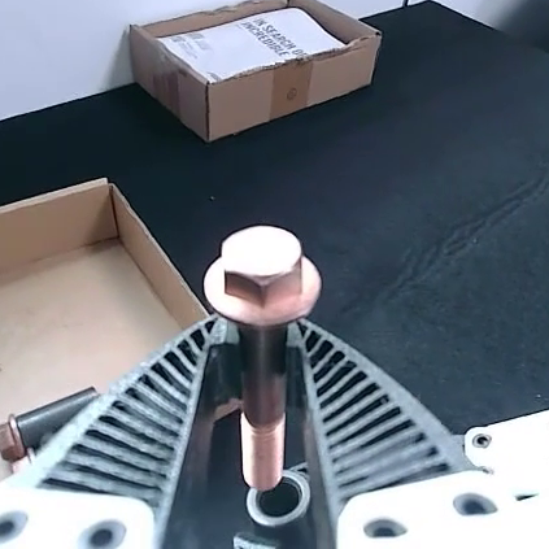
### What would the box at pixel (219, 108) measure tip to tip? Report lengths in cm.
approximately 20.9 cm

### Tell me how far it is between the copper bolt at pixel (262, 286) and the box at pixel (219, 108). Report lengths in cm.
approximately 36.0 cm

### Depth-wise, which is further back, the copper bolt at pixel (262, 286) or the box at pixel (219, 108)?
the box

